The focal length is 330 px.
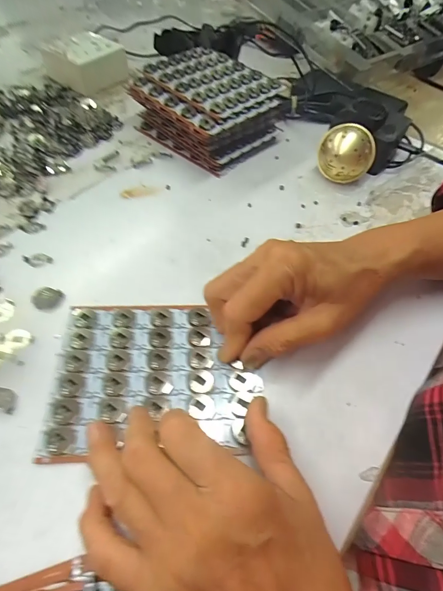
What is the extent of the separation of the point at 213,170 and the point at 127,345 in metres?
0.235

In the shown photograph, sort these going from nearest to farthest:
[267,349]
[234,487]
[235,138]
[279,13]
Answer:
1. [234,487]
2. [267,349]
3. [235,138]
4. [279,13]

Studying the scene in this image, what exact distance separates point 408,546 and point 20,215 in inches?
15.95

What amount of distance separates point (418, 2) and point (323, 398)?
2.332 ft

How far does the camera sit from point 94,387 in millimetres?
238

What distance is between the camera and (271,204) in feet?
1.203

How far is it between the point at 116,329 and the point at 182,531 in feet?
0.497

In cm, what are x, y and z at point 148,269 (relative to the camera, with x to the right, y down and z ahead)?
(-6.6, -2.4, 30.4)

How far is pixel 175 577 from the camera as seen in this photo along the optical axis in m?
0.147

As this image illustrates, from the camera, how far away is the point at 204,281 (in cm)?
30.0

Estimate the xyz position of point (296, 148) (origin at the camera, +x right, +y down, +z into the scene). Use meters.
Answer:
(0.097, -0.190, 0.432)

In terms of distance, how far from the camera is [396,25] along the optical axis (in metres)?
0.518

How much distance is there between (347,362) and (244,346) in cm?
8.5

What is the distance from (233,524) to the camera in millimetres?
147

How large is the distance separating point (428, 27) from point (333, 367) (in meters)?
0.608

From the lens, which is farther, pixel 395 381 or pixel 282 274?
pixel 395 381

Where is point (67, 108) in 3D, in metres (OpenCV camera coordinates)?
(-0.205, -0.249, 0.444)

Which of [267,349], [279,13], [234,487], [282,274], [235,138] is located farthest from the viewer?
[279,13]

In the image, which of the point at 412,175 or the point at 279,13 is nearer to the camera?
the point at 412,175

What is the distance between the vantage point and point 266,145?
1.384 feet

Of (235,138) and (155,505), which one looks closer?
(155,505)

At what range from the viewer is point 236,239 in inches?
13.05

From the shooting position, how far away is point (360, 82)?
0.467 m
